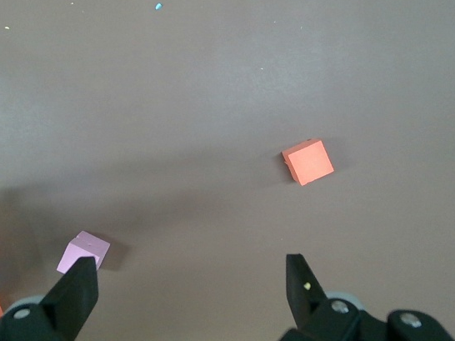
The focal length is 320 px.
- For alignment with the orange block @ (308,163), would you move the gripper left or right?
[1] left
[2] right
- 2
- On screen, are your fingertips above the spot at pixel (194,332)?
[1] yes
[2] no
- 1
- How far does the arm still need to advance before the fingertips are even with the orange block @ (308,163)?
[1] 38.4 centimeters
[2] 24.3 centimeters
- 1
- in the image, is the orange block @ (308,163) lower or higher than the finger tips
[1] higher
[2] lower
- 1
